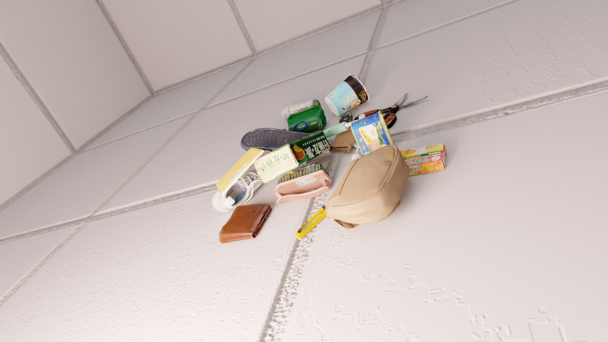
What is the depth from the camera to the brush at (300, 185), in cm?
108.0
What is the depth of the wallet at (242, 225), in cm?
106.0
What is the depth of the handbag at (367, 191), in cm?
90.1
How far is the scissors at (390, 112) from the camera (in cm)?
130.9
